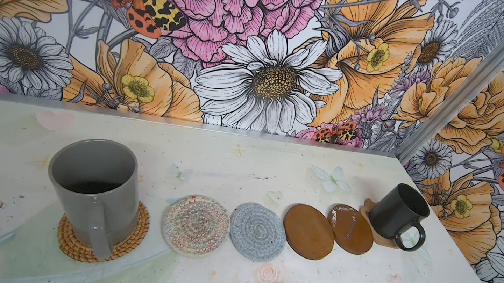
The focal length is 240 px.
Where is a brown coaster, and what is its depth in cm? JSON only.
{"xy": [309, 230], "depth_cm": 46.8}
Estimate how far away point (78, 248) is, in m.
0.31
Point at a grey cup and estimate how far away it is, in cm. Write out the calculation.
Location: (94, 166)
Opposite edges: (81, 141), (124, 239)
Apparent size = √((124 − 81)² + (239 − 141)²) = 107 px
Real size ≈ 13.1 cm
Distance = focal length × real size ÷ apparent size = 240 × 13.1 ÷ 107 = 29.4 cm
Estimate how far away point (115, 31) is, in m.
0.41
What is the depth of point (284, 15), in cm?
45.2
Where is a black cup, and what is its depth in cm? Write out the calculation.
Location: (399, 211)
Opposite edges: (387, 238), (423, 198)
Apparent size = √((423 − 387)² + (238 − 198)²) = 54 px
Real size ≈ 11.7 cm
Distance = focal length × real size ÷ apparent size = 240 × 11.7 ÷ 54 = 52.0 cm
